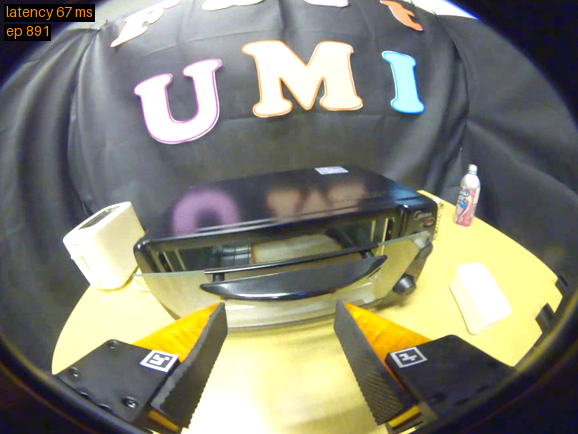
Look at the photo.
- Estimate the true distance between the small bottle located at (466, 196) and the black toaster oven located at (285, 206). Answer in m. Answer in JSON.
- {"value_m": 0.563}
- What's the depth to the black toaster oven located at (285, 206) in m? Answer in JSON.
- {"value_m": 0.227}
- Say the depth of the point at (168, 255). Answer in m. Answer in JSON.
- {"value_m": 0.194}
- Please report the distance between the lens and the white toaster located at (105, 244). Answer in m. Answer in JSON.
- {"value_m": 0.313}
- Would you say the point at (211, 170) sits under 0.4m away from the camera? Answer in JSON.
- {"value": false}
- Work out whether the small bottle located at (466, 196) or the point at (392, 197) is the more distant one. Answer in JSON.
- {"value": "small bottle located at (466, 196)"}
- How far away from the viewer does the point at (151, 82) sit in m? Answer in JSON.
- {"value_m": 0.445}
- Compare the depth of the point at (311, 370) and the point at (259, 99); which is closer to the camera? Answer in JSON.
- {"value": "point at (311, 370)"}
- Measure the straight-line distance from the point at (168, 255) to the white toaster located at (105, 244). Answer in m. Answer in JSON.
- {"value_m": 0.271}
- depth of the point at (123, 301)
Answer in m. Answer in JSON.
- {"value_m": 0.323}
